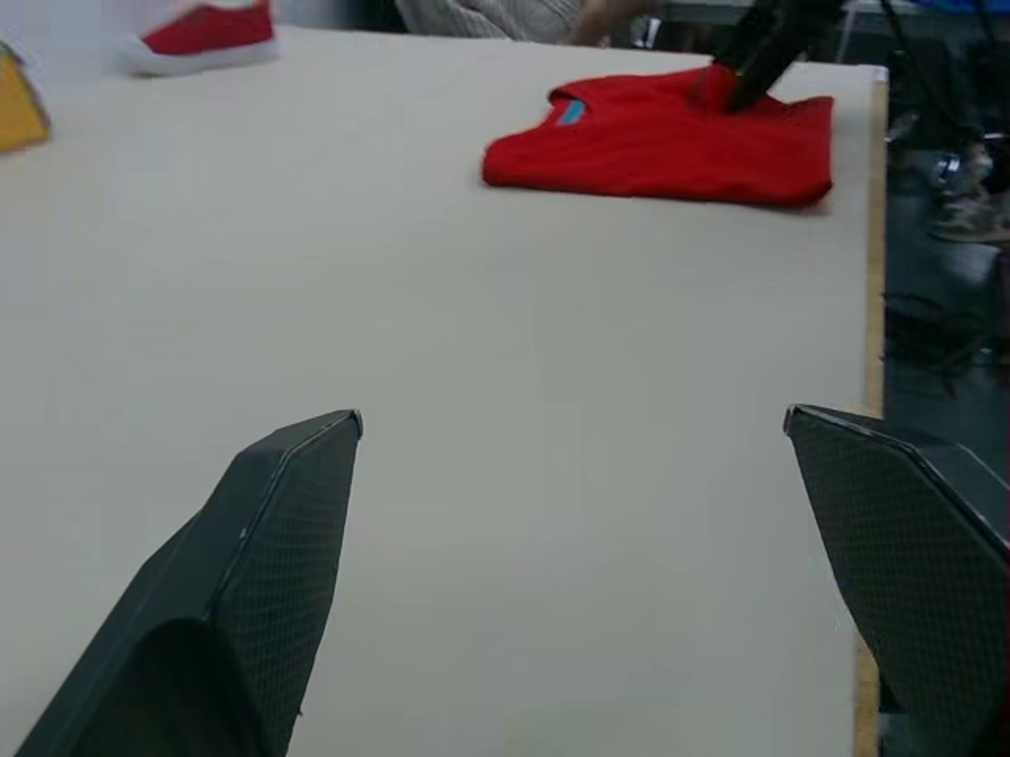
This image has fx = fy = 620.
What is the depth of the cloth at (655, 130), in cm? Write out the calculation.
True span: about 19.7 cm
Edge pixels: (542, 123), (829, 141)
Apparent span = sqrt((829 - 542)^2 + (141 - 123)^2) = 288 px
Depth = focal length * true span / apparent span = 620 * 19.7 / 288 = 42.4 cm
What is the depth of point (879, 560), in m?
0.077
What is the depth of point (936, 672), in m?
0.067
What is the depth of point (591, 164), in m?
0.417
